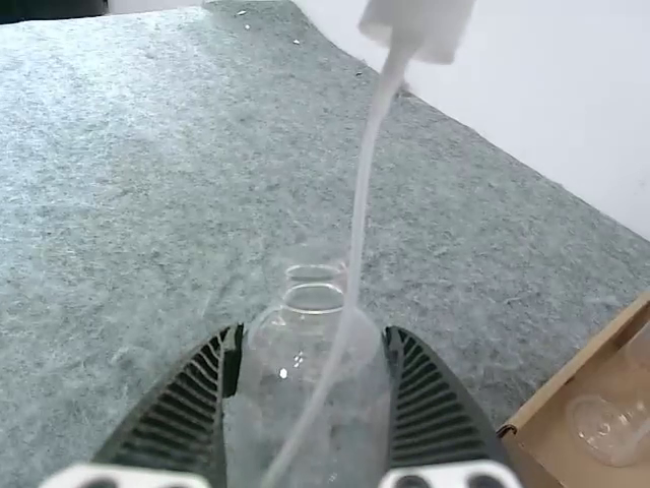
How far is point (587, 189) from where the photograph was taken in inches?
16.51

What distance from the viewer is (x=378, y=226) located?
34.7 cm

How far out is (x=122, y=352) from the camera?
0.247m

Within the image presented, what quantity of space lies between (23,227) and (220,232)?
0.401ft

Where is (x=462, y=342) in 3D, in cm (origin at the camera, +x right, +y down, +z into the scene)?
(8.0, 6.1, 28.8)

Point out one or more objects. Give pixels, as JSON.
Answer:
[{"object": "clear bottle", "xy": [310, 398]}]

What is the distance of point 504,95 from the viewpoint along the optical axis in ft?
1.468

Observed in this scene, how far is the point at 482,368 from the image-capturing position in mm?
279

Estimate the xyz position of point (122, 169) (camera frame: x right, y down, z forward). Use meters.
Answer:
(-0.161, -0.058, 0.348)

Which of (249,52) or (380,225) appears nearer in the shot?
(380,225)

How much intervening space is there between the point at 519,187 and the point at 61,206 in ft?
1.204

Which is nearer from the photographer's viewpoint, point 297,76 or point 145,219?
point 145,219

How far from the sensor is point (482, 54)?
448 millimetres

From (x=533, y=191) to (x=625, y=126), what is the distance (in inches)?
3.42

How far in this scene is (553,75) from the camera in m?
0.410

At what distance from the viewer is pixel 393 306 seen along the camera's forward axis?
29.6 centimetres

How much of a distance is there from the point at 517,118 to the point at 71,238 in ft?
1.295
